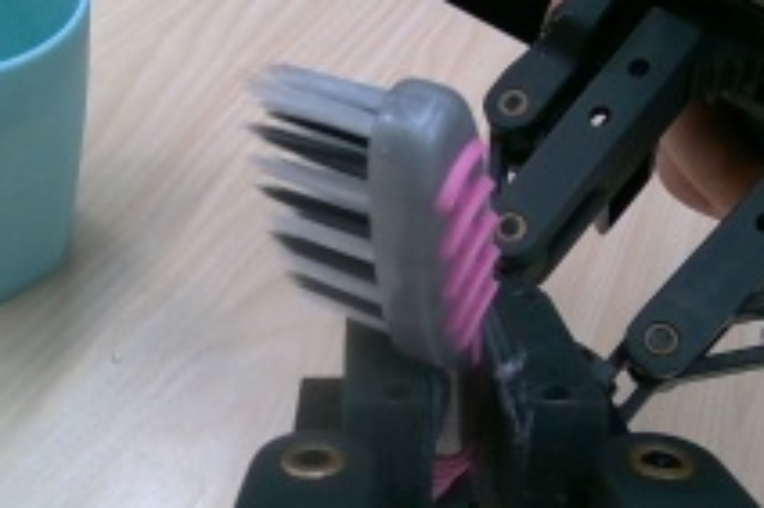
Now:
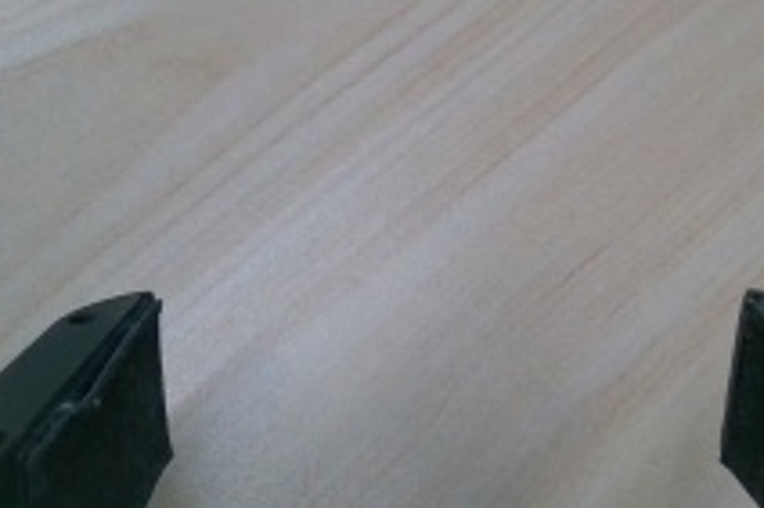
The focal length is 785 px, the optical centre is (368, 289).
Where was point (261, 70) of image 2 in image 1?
out of view
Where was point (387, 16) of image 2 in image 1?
out of view
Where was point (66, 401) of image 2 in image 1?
on the gripper
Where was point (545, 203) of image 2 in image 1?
out of view
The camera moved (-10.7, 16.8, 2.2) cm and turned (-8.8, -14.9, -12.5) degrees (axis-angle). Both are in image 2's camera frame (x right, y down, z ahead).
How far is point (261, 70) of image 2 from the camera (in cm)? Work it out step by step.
Match in image 1: out of view, so can't triangulate
Depth ≈ 15.3 cm
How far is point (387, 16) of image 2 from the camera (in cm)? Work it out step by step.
Match in image 1: out of view, so can't triangulate
Depth ≈ 16.4 cm
